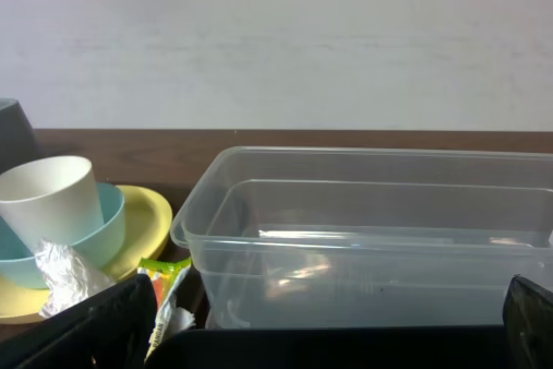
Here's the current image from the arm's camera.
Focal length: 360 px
Looking at the white tissue at (74, 281) and the plain round white cup, the one closer to the robot's fingers is the white tissue.
